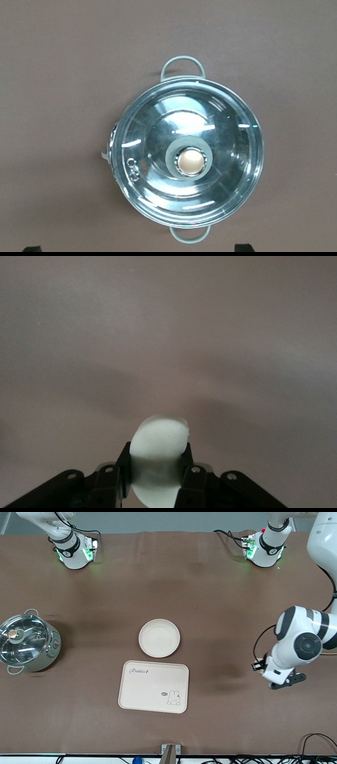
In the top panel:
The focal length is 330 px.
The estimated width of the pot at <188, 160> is 24.3 cm.
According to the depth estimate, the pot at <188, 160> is 46.5 cm from the camera.
